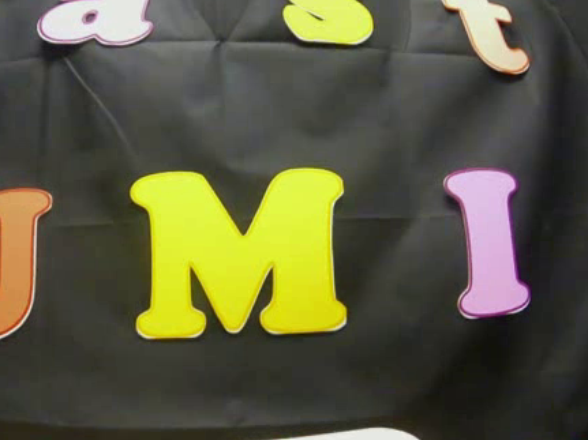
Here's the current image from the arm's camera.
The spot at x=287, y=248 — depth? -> The depth of the spot at x=287, y=248 is 0.683 metres.
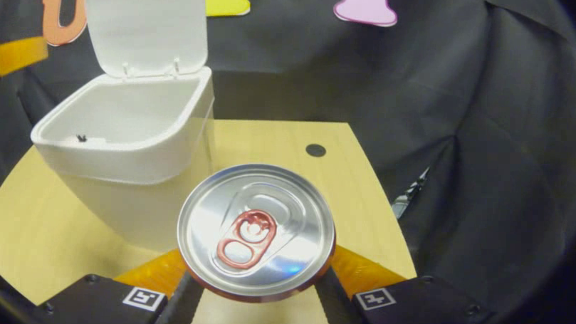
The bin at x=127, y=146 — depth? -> The depth of the bin at x=127, y=146 is 0.151 metres.
